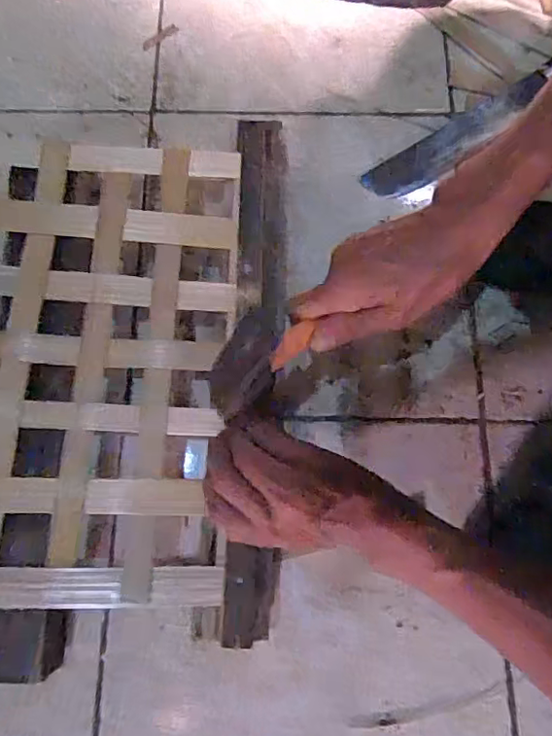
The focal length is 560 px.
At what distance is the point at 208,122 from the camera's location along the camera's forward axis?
527mm

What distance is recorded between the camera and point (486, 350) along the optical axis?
0.49m

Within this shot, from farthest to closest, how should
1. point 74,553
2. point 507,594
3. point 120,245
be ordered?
1. point 120,245
2. point 74,553
3. point 507,594

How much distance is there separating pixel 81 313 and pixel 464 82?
0.43m

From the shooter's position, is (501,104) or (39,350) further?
(501,104)

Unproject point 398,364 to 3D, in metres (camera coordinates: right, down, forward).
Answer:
(0.107, -0.006, 0.492)

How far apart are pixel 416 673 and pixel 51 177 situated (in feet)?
1.58

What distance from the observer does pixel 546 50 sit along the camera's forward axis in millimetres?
534

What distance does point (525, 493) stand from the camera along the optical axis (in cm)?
46.5

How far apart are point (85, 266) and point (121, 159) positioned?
0.10m

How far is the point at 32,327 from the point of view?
0.42 metres

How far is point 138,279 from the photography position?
43.9 cm

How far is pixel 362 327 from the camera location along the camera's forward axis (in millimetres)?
356

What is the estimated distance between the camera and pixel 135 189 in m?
0.45

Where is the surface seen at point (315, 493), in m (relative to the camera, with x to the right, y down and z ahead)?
(0.025, 0.077, 0.369)

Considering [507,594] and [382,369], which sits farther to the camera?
[382,369]

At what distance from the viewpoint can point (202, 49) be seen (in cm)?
53.9

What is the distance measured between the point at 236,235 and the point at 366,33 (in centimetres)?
28.7

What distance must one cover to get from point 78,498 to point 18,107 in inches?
15.30

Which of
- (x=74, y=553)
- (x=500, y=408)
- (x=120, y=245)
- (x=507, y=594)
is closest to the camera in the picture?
(x=507, y=594)

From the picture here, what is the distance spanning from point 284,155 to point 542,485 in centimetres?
36.3

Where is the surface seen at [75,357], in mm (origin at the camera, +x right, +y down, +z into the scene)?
(-152, -10, 424)

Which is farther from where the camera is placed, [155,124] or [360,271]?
[155,124]
